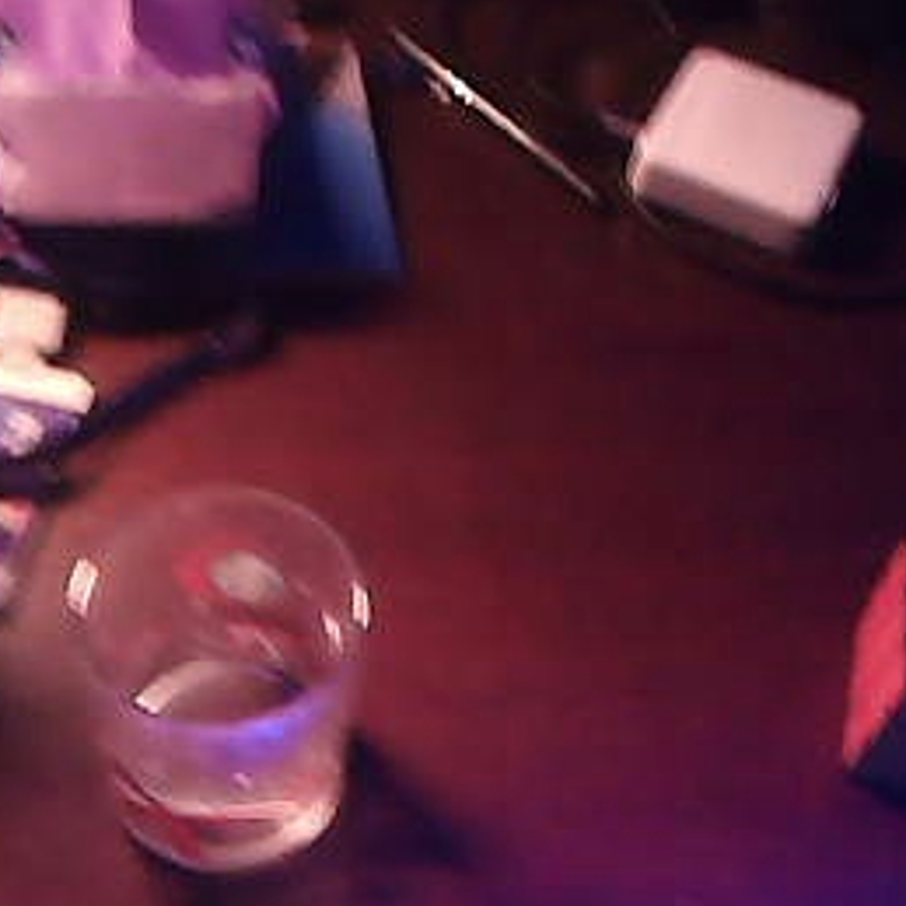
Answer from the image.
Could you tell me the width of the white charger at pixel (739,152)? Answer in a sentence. To fit around the white charger at pixel (739,152), the fingers should spread 8.2 cm.
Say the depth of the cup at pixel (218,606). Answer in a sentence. Seen from the camera, the cup at pixel (218,606) lies at a depth of 49.4 cm.
